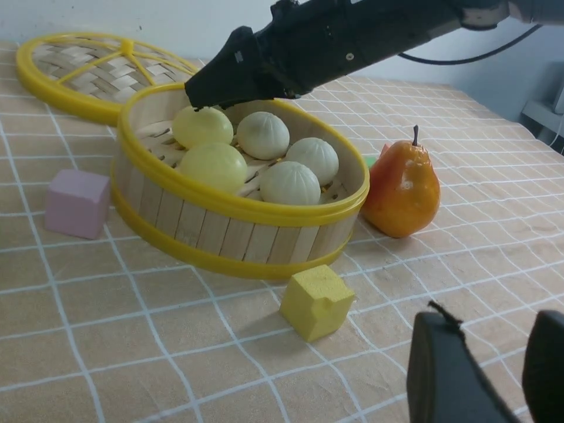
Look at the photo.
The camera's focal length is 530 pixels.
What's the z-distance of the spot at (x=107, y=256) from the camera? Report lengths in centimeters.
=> ~37.7 cm
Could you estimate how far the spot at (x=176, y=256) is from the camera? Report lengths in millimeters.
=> ~397 mm
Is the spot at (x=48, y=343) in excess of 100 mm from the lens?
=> yes
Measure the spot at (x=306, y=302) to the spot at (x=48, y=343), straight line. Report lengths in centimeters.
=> ~15.9 cm
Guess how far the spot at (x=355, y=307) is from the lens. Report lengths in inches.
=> ~16.3 in
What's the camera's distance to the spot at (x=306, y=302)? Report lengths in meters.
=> ~0.356 m
